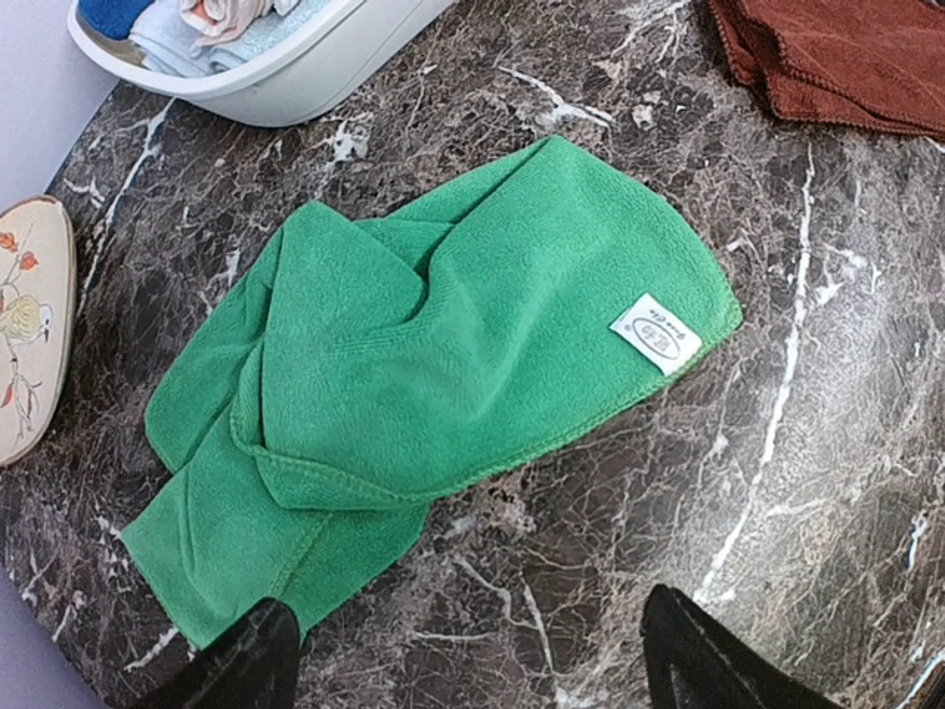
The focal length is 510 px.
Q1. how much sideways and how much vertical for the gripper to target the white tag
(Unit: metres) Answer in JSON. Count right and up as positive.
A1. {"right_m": 0.078, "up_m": 0.014}

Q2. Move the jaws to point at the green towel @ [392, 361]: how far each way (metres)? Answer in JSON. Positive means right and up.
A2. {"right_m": -0.029, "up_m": 0.007}

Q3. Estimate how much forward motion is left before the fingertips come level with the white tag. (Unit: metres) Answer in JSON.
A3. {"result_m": 0.136}

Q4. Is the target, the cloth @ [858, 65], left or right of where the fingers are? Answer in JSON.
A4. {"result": "right"}

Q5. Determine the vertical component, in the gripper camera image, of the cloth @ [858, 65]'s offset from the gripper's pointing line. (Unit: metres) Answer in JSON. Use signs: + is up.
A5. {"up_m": 0.164}

